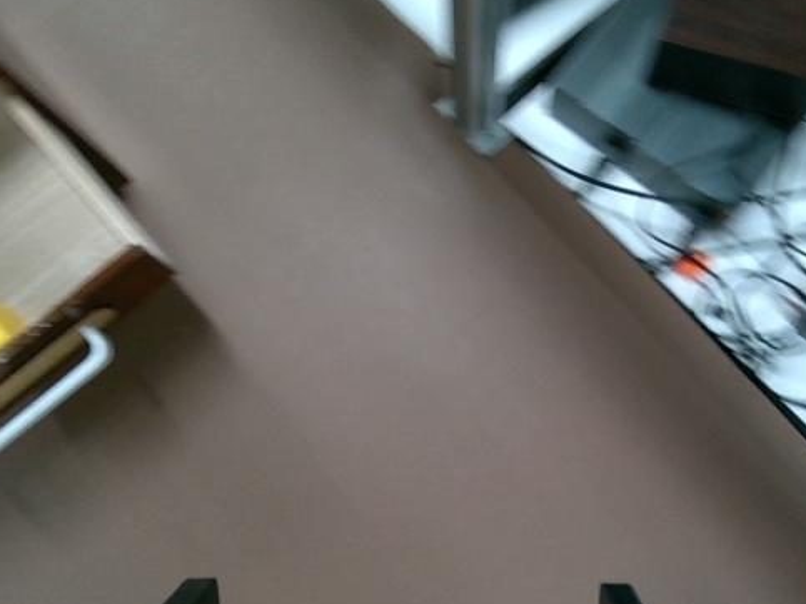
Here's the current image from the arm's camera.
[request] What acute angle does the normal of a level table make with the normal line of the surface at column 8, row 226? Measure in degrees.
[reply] 3
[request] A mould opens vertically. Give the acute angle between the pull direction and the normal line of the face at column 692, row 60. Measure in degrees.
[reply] 84
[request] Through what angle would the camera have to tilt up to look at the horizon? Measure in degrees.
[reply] 74
